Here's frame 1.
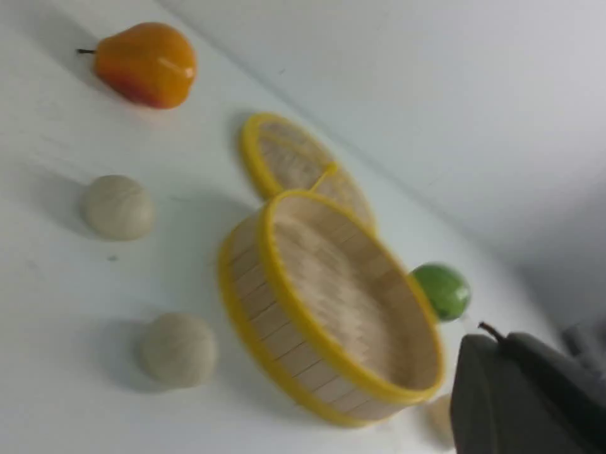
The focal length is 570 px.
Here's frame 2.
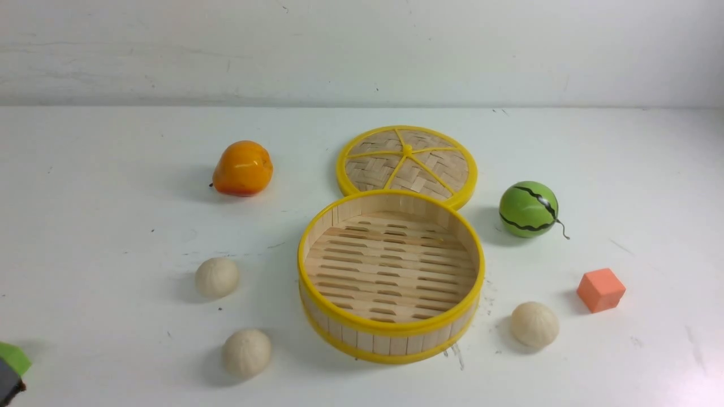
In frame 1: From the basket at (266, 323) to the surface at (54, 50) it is 30.6 cm.
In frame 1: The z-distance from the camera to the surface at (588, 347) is 118.3 cm.
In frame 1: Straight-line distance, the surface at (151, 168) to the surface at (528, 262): 106.8 cm.
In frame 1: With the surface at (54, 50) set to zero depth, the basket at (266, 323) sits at -7.7 cm.
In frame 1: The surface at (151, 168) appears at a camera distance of 51.4 cm.
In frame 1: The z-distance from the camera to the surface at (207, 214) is 54.4 cm.
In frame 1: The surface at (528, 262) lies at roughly 134.6 cm from the camera.
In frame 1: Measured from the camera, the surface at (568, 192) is 117.2 cm away.
